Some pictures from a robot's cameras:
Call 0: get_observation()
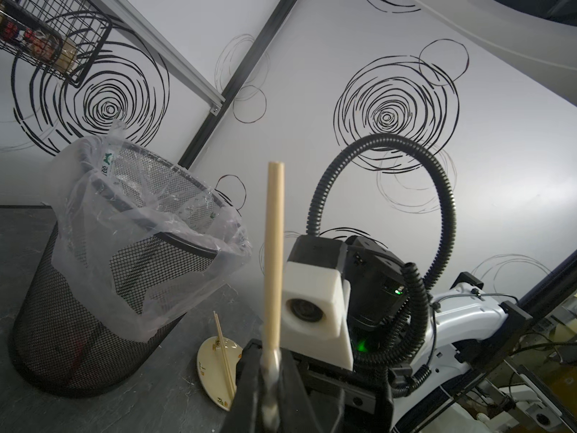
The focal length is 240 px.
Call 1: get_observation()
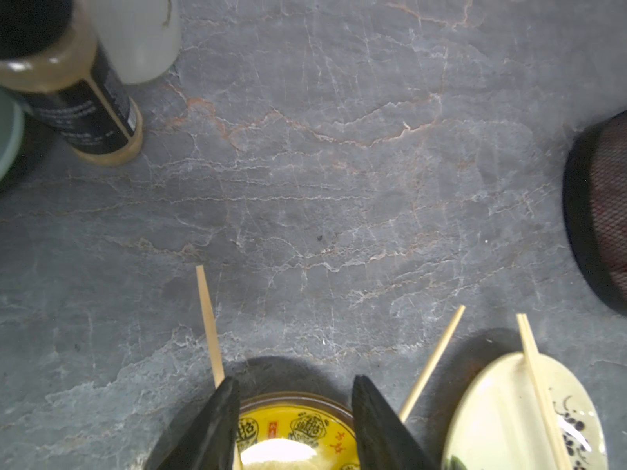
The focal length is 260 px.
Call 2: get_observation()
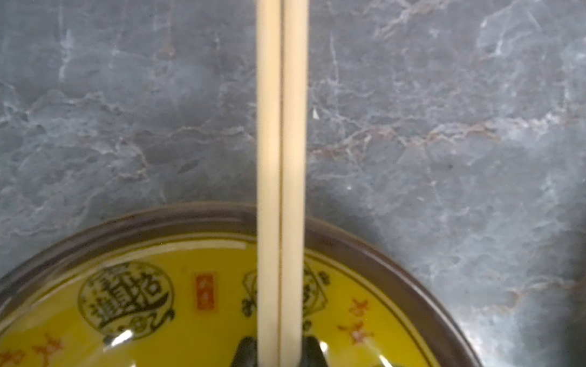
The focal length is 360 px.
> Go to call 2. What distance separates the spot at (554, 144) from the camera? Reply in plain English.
111 mm from the camera.
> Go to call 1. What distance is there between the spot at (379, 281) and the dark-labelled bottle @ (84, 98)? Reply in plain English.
It comes to 176 mm.
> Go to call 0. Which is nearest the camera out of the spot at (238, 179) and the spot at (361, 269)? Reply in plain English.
The spot at (361, 269), it seems.
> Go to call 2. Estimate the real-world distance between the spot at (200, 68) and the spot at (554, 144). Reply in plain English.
I'd say 106 mm.
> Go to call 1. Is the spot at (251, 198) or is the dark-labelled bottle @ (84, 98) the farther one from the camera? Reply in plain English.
The spot at (251, 198) is the farther one.
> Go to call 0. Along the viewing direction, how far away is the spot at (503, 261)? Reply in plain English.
Depth: 687 mm.
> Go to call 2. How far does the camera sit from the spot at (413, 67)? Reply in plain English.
Roughly 103 mm from the viewpoint.
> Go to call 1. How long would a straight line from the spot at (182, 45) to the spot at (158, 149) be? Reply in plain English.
They're about 62 mm apart.
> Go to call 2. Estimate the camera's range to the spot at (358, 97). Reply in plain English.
Somewhere near 102 mm.
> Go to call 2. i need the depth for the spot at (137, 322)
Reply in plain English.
Somewhere near 95 mm.
